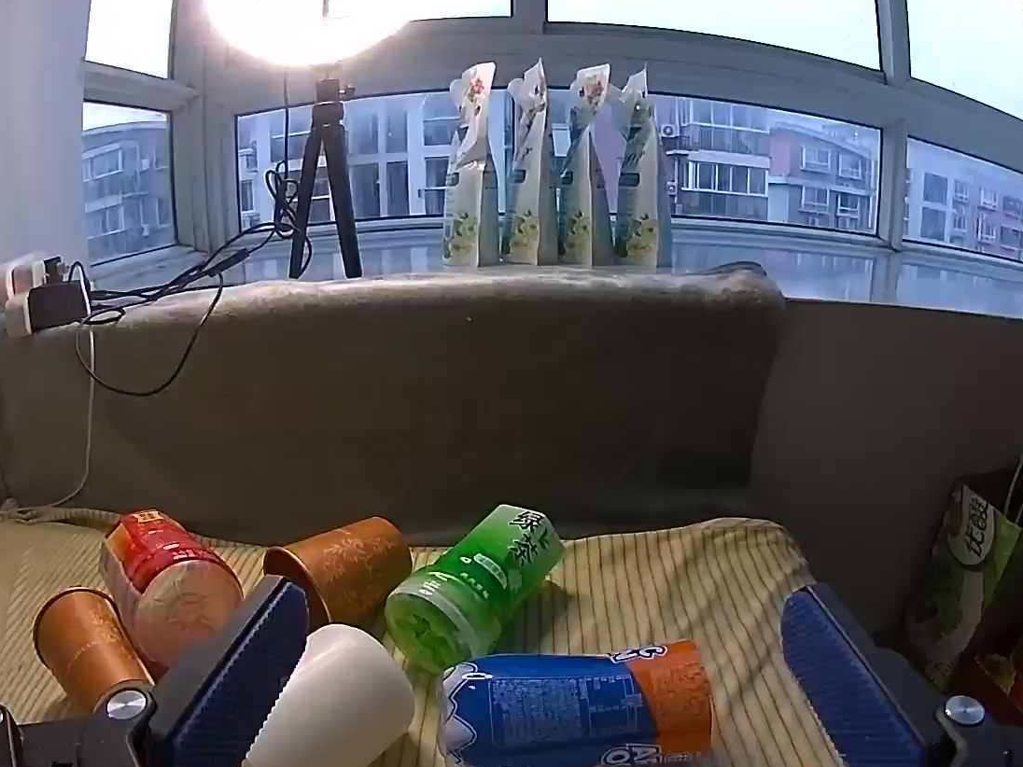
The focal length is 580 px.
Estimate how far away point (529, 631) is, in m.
0.340
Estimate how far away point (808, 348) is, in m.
0.444
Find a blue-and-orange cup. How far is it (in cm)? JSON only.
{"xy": [580, 712], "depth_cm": 22.1}
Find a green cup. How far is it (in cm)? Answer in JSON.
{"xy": [474, 589], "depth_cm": 30.0}
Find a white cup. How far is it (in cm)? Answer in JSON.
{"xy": [326, 723], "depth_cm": 21.3}
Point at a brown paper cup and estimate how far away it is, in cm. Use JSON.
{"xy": [90, 647], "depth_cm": 22.6}
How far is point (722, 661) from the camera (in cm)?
30.4
